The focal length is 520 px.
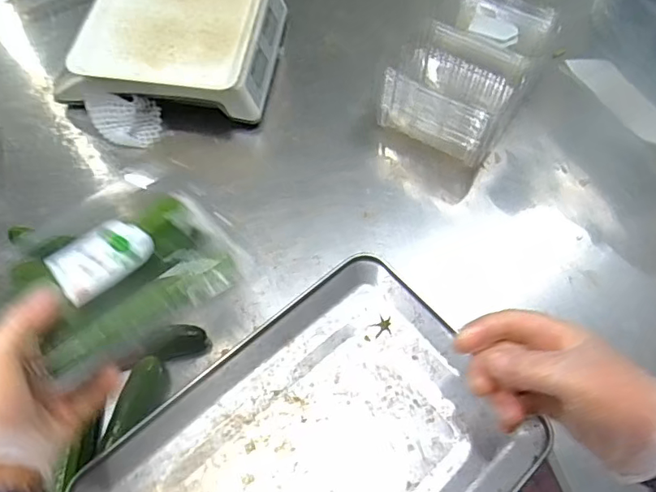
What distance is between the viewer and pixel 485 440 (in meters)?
0.42

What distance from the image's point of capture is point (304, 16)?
85.5cm

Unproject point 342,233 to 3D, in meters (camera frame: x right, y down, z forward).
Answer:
(0.019, -0.015, 0.642)

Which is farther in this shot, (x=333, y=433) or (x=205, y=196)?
(x=205, y=196)

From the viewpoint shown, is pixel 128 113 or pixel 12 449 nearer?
pixel 12 449

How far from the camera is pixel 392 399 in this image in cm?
44.2

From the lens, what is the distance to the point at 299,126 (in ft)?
2.41

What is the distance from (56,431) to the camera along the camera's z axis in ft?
1.13

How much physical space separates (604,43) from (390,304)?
2.024 ft

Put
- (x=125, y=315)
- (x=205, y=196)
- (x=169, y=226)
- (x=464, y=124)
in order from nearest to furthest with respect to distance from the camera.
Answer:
(x=125, y=315), (x=169, y=226), (x=464, y=124), (x=205, y=196)

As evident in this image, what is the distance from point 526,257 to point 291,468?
0.37 metres

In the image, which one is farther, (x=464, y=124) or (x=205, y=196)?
(x=205, y=196)

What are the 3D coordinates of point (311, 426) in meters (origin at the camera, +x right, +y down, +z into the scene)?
(-0.013, 0.153, 0.432)

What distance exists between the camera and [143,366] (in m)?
0.55

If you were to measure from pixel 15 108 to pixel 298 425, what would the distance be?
637 mm

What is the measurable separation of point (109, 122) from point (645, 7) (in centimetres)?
74.4

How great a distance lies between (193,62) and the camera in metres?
0.67

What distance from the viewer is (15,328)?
33.4 cm

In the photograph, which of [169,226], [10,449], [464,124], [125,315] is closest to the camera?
[10,449]

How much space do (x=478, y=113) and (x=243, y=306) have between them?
350 millimetres

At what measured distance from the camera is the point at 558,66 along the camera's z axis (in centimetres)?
77.2

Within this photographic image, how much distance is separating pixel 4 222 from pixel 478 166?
612 millimetres

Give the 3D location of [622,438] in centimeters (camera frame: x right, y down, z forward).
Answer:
(16.5, 10.8, 27.7)
